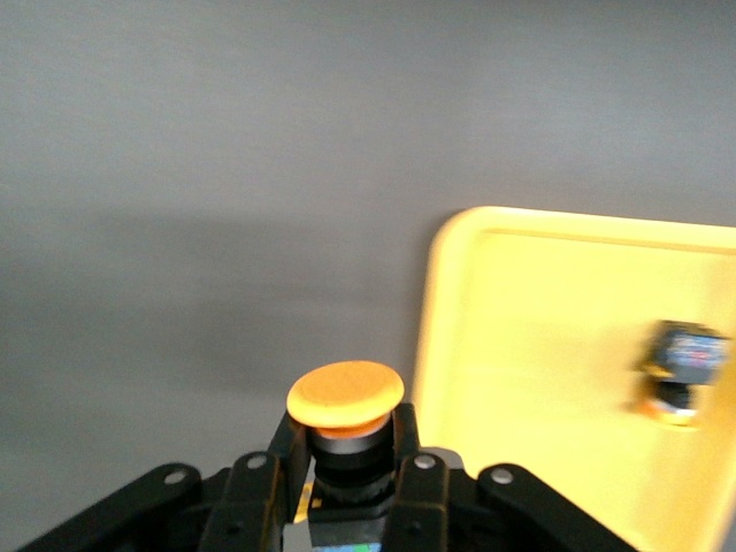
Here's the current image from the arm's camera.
Determine the distance from the surface at (x=711, y=320) to the yellow tray at (x=552, y=344). Give it in centimetres. 12.1
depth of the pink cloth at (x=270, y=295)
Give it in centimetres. No pink cloth visible.
how far away is the surface at (x=396, y=231) from the camera in this shot
Give it in centimetres. 33.6
At which pixel can you see an orange-yellow capped button, and how far away, in centimetres? (x=346, y=395), 14.2 cm
